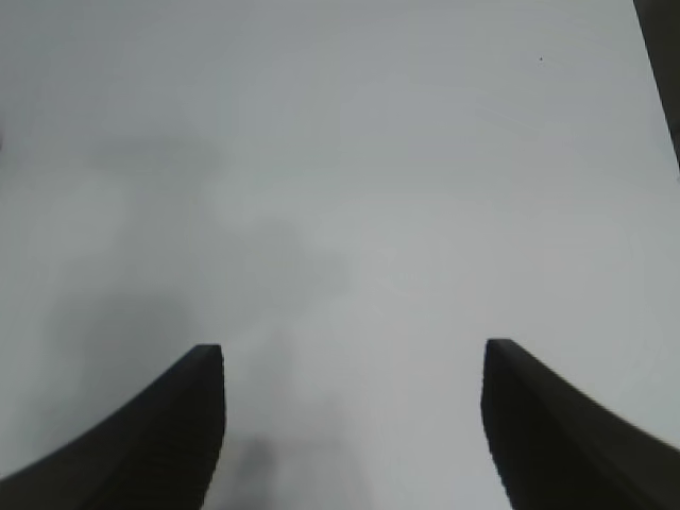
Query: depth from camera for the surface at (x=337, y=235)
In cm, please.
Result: Around 37.4 cm.
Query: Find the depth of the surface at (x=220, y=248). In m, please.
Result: Around 0.366 m.
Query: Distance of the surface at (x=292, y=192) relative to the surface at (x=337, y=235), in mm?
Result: Around 48 mm.
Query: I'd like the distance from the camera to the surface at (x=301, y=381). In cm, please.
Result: Around 32.5 cm.
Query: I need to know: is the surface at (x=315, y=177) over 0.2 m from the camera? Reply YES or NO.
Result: YES.
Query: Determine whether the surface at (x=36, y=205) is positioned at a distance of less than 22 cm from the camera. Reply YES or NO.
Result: NO.
